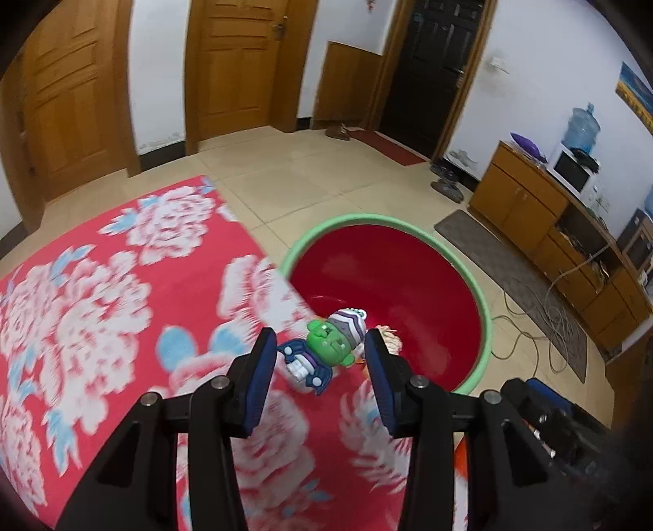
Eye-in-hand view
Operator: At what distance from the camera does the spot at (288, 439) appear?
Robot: Looks like 13.6 cm.
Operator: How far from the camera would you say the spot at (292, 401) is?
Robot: Around 15.4 cm.
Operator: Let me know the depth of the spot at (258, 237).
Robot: Looks like 103.9 cm.
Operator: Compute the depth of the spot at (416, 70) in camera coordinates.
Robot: Roughly 176.6 cm.
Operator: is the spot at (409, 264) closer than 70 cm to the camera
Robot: yes
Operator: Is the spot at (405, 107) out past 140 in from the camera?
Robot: no
